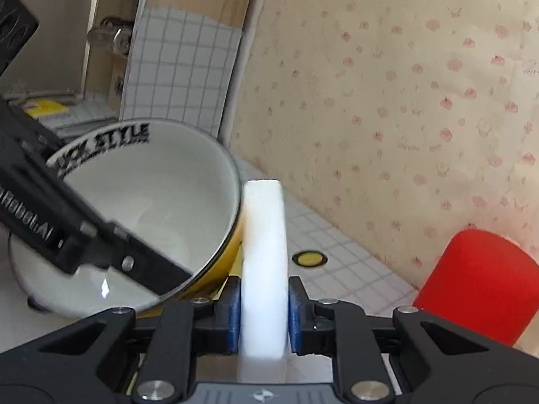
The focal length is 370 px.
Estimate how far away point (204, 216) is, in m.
0.164
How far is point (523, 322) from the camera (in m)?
0.167
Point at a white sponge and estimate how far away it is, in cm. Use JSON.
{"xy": [265, 250], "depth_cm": 13.1}
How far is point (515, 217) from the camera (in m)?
0.211
